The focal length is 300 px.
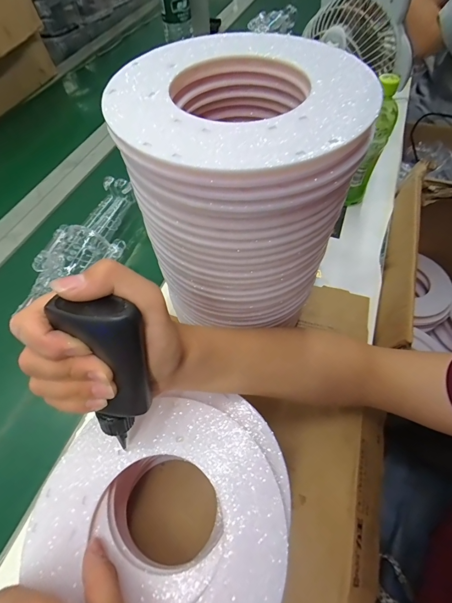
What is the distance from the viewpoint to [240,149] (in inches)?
7.12

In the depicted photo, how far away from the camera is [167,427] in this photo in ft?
0.882

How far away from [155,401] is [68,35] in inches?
48.31

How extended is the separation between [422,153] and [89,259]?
1046mm

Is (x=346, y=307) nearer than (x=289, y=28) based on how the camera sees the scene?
Yes

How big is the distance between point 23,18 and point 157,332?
104.0 centimetres

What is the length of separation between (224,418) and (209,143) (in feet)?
0.720

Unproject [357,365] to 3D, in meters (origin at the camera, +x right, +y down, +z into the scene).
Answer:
(0.141, 0.068, 0.324)

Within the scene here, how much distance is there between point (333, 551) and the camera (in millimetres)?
317

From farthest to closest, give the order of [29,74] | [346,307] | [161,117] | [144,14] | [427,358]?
[144,14]
[29,74]
[346,307]
[427,358]
[161,117]

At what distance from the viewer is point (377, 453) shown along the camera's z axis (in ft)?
1.279

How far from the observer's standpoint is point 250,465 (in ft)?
0.823

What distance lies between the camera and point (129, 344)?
0.172m

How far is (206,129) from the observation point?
0.631 ft

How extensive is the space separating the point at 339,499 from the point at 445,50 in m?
1.130

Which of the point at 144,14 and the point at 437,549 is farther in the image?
the point at 144,14

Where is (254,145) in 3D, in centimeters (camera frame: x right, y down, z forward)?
(1.7, -9.3, 18.1)

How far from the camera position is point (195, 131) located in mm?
191

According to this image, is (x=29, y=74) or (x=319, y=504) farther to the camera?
(x=29, y=74)

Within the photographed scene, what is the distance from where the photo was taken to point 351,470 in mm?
357

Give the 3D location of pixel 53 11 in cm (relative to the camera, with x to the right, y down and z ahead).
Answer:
(-55.8, -93.9, 98.0)

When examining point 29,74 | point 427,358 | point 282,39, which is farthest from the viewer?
point 29,74

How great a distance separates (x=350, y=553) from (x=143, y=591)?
0.732 ft
